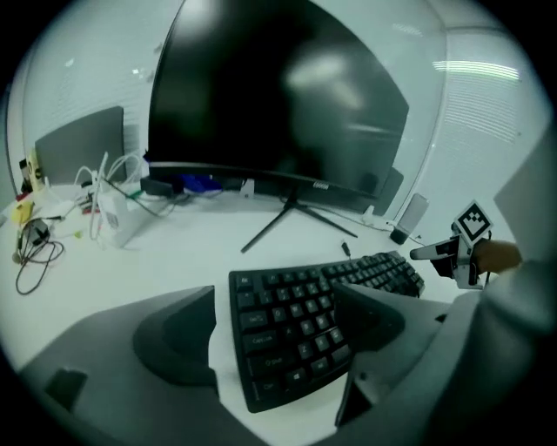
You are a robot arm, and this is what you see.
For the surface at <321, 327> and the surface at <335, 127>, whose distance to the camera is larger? the surface at <335, 127>
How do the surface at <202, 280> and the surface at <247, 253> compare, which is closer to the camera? the surface at <202, 280>
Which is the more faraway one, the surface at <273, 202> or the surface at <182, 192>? the surface at <273, 202>
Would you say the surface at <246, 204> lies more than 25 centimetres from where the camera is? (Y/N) Y
